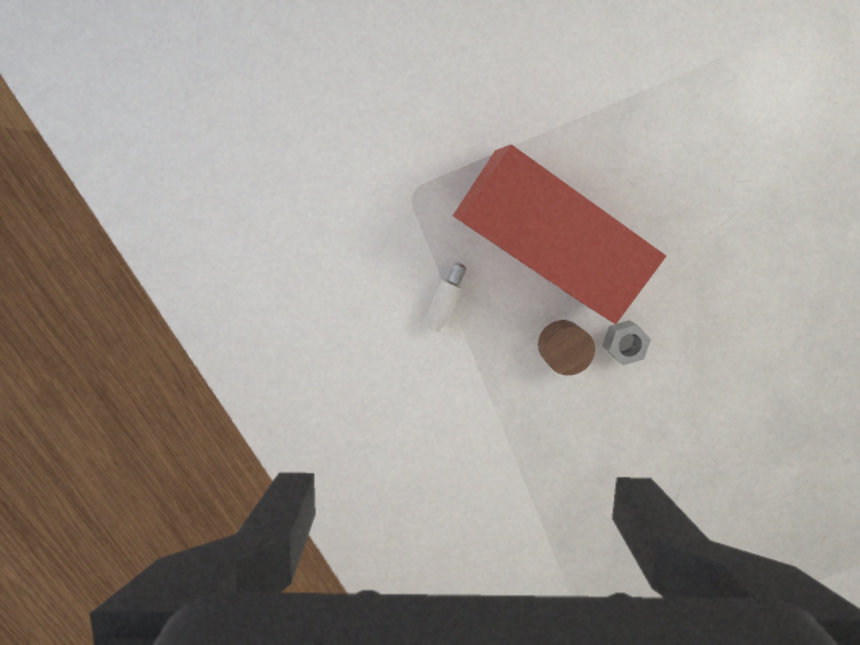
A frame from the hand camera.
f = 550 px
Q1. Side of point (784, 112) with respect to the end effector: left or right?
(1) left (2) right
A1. (2) right

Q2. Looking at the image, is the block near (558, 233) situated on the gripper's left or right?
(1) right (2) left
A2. (1) right

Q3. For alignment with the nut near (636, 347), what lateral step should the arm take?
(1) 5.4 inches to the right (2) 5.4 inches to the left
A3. (1) 5.4 inches to the right

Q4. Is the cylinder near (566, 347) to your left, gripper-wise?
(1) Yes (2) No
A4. (2) No

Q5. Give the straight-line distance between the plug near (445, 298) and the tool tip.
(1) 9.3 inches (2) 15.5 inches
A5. (1) 9.3 inches

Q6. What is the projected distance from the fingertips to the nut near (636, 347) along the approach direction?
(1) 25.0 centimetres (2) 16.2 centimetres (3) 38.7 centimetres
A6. (1) 25.0 centimetres

